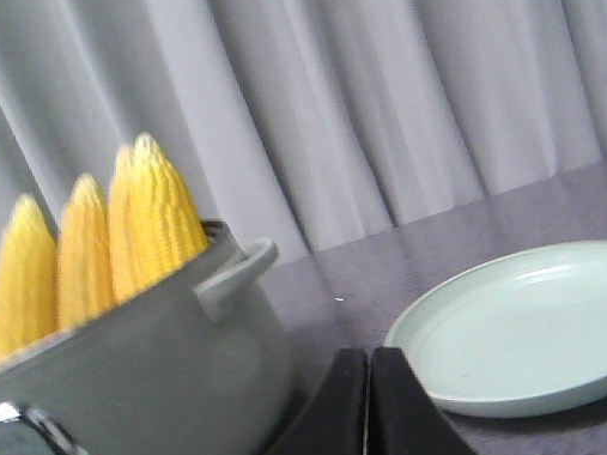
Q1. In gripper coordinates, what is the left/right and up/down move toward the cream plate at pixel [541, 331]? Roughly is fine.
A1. To line the gripper up with the cream plate at pixel [541, 331] in its own frame, it should move 12 centimeters to the right and 13 centimeters down.

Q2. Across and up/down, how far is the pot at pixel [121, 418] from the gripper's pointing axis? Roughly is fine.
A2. The sideways and vertical offset from the gripper's axis to the pot at pixel [121, 418] is 13 centimeters to the left and 13 centimeters down.

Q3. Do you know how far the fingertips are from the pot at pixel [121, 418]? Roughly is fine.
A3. Roughly 25 centimeters.

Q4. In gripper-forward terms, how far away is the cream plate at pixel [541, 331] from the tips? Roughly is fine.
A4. Approx. 25 centimeters.

